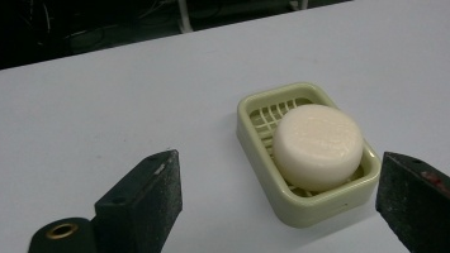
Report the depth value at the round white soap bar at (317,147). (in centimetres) 19.0 centimetres.
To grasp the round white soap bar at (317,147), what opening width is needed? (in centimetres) 6.3 centimetres.
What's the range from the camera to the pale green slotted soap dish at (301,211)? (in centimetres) 19.0 centimetres.
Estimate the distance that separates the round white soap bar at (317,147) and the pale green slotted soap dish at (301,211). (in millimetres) 46 millimetres.
